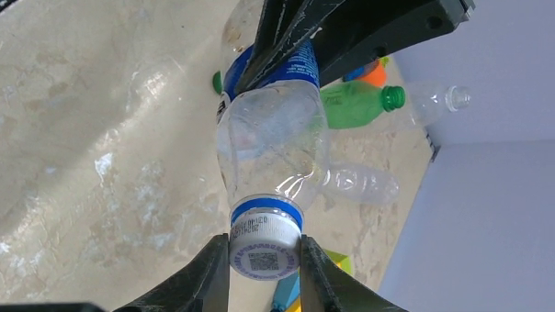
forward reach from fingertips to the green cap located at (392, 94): 29.3 centimetres
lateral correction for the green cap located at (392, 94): right
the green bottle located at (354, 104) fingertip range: 35.3 centimetres
